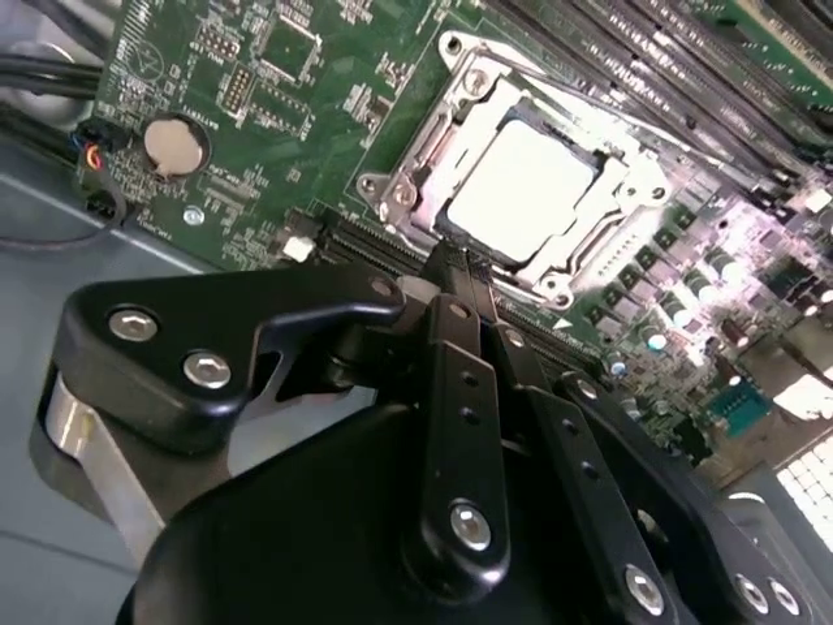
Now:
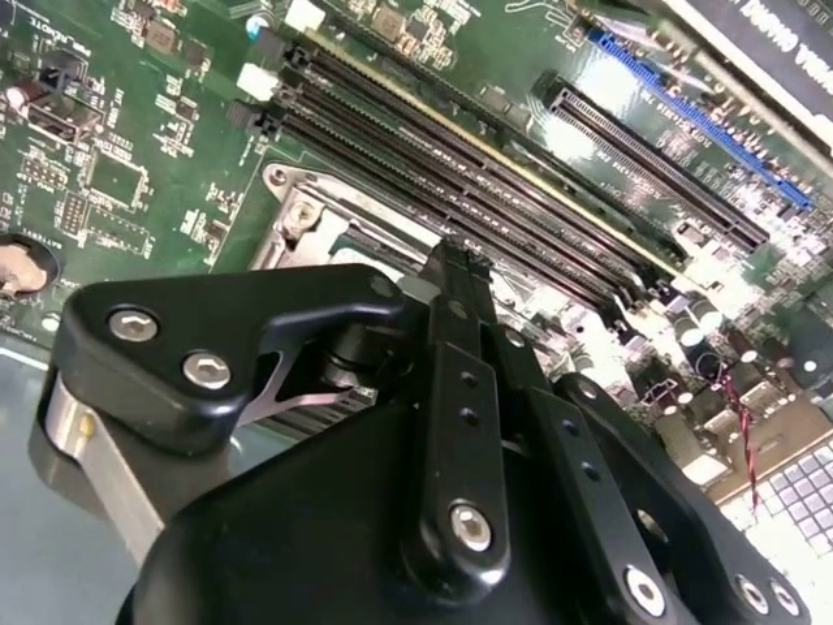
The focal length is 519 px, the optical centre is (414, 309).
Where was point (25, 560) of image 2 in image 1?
hidden
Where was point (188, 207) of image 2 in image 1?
[355, 81]
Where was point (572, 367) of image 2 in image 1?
[706, 270]
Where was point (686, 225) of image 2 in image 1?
out of view
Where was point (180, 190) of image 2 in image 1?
[351, 62]
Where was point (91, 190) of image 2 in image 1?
[261, 62]
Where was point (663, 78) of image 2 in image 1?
out of view
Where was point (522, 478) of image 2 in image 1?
on the gripper
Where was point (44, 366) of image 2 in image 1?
[179, 263]
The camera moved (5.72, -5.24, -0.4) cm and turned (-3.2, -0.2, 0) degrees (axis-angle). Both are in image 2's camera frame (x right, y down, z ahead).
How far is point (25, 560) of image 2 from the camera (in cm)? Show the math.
In image 1: hidden, so can't triangulate
Depth ≈ 16.0 cm
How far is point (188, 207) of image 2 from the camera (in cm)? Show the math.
In image 1: (355, 81)
Lens distortion: small
Corrected for the turn = (355, 81) rotated by (3.2, 0.2, 0) degrees = (355, 46)
Parallax in x = 355 - 188 = 167 px
Pixels from centre = 355 - 414 = -59 px
Depth = (focal length · move right - pixels from centre · move ahead) / parallax = (519 · 5.72 - (-59) · (-0.4)) / 167 = (2968.68 - 23.6) / 167 = 2945.08 / 167 = 17.6 cm
